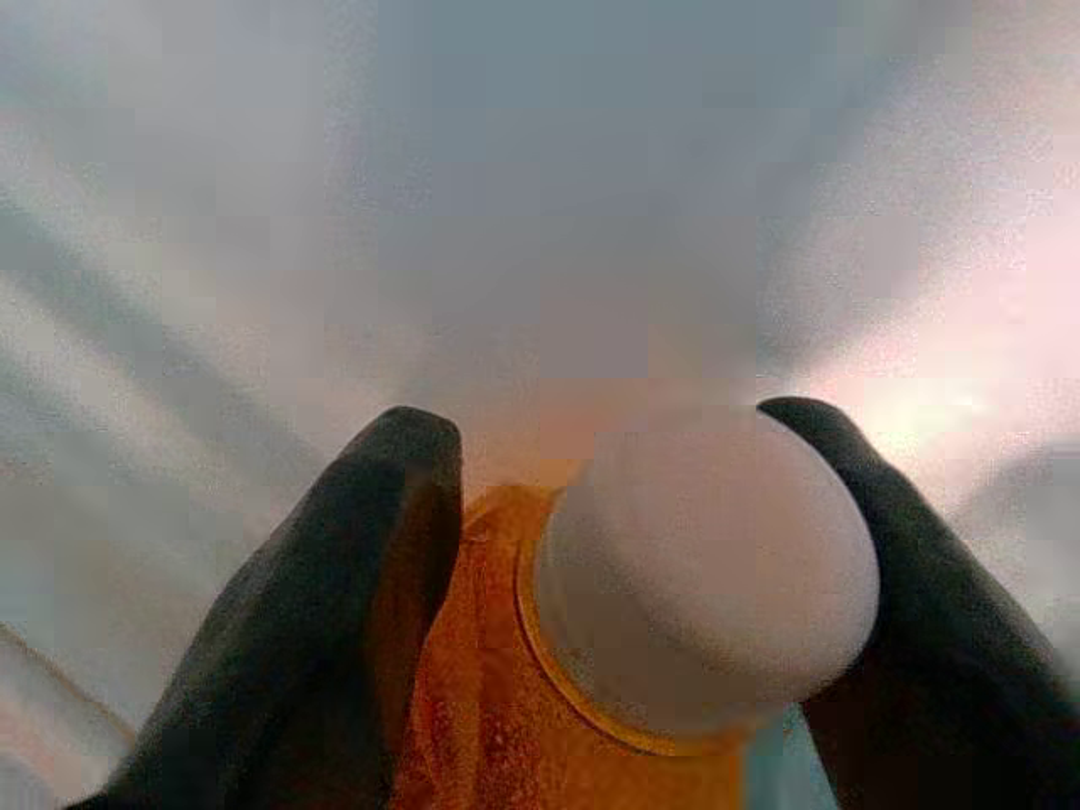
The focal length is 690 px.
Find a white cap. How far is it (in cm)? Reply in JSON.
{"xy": [709, 566], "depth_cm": 6.0}
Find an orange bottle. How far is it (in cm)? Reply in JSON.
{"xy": [505, 743], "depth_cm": 7.4}
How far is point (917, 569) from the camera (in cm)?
6.4
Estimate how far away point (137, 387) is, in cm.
12.7
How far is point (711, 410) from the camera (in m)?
0.073
